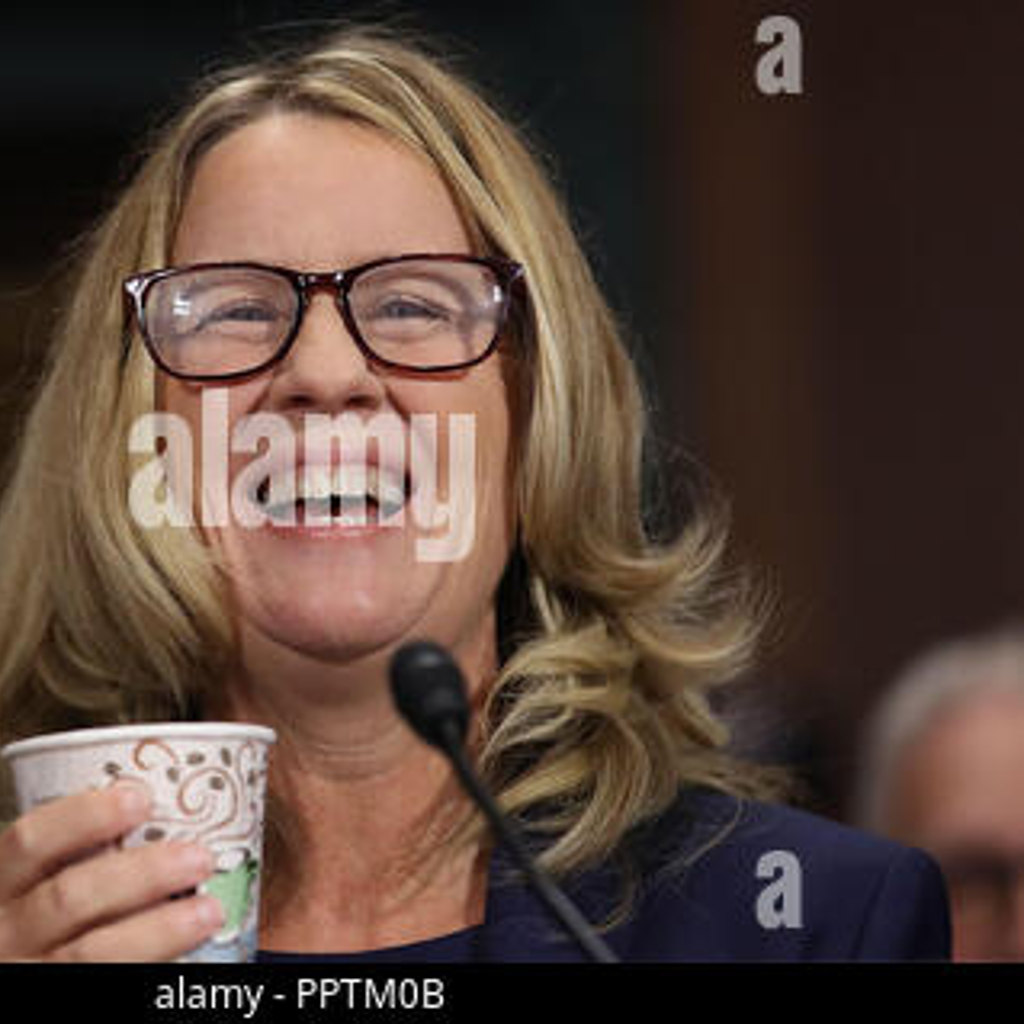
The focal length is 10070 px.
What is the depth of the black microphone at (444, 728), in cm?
319.4
